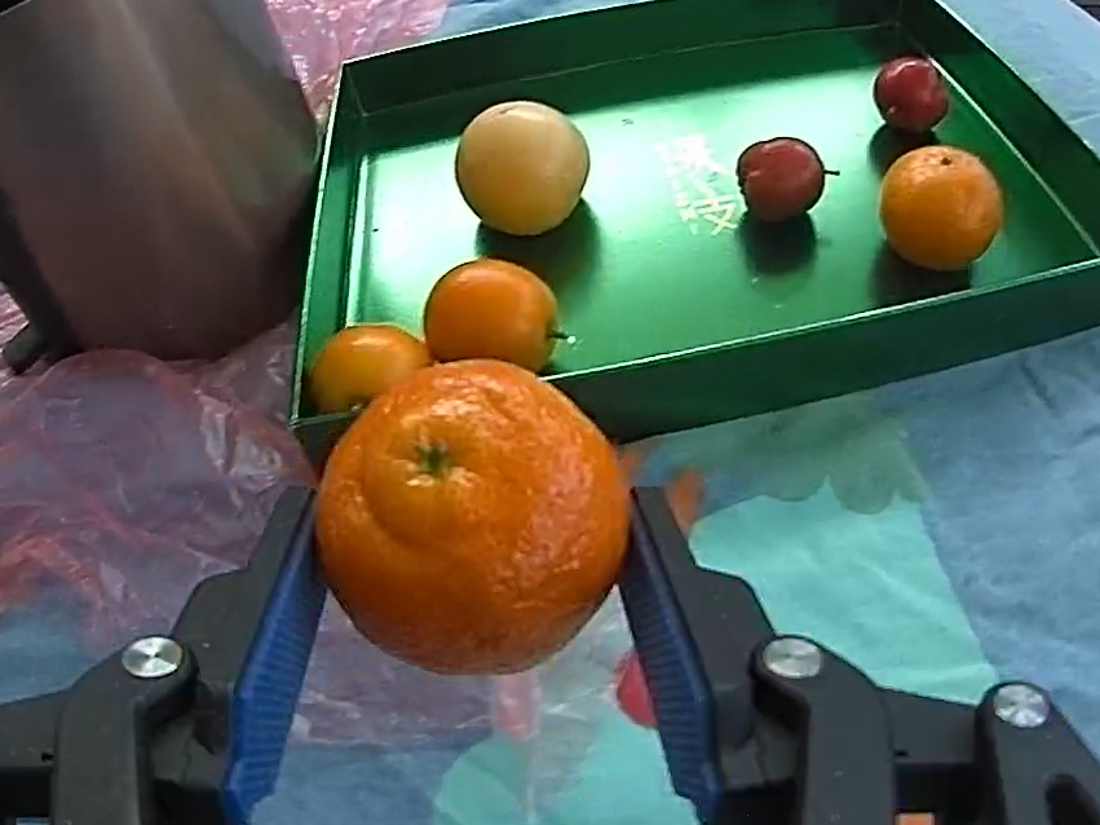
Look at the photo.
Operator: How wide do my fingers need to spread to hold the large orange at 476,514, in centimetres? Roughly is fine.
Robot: ~4 centimetres.
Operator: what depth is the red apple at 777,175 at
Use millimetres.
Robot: ~265 millimetres.
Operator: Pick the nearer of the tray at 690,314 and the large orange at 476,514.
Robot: The large orange.
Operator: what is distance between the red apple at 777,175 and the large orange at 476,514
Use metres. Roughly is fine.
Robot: ~0.21 metres.
